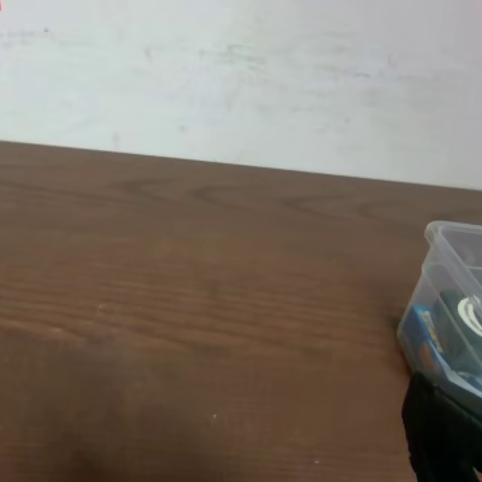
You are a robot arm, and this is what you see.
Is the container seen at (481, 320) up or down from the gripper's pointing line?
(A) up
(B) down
B

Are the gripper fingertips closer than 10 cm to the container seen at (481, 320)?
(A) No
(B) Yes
A

